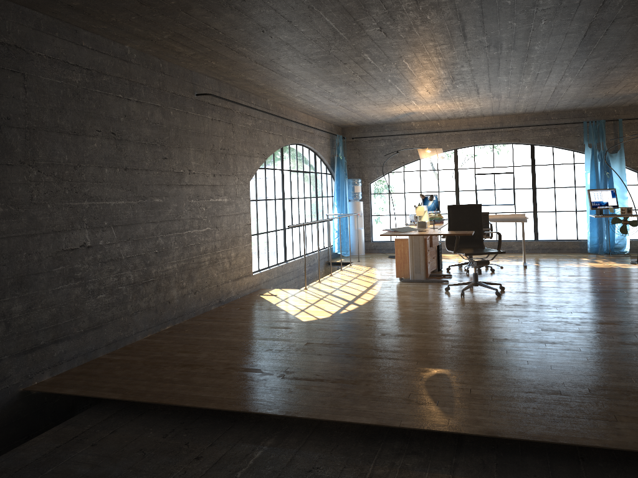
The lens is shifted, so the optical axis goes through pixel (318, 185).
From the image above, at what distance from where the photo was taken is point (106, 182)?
14.4ft

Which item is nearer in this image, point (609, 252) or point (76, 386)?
point (76, 386)

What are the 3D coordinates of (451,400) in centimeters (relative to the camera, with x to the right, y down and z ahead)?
(75, 121, 310)

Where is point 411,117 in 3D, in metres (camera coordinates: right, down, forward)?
(1.67, -1.22, 9.93)

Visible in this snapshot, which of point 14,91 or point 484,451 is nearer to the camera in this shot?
point 484,451

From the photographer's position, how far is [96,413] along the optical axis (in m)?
3.30

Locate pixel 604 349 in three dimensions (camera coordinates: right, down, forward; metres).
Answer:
(2.06, 1.18, 3.96)

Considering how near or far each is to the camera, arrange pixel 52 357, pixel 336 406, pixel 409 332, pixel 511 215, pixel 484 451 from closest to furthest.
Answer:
pixel 484 451 < pixel 336 406 < pixel 52 357 < pixel 409 332 < pixel 511 215

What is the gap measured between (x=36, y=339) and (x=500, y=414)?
2949mm

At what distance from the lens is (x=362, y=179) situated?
35.7 ft

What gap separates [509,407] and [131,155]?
3.47 meters

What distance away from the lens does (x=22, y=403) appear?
354 cm

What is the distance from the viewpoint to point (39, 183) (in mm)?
3743

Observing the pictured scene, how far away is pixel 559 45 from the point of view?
5195mm

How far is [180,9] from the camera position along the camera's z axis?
3827mm

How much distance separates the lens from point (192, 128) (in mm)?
5651

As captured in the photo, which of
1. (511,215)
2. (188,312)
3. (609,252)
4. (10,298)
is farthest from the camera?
(609,252)

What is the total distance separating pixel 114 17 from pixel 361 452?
328 cm

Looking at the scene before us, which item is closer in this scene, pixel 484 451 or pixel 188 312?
pixel 484 451

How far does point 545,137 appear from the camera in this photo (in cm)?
984

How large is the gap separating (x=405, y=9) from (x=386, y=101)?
4024 mm

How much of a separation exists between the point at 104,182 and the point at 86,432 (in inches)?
77.7

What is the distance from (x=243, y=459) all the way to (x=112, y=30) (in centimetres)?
322
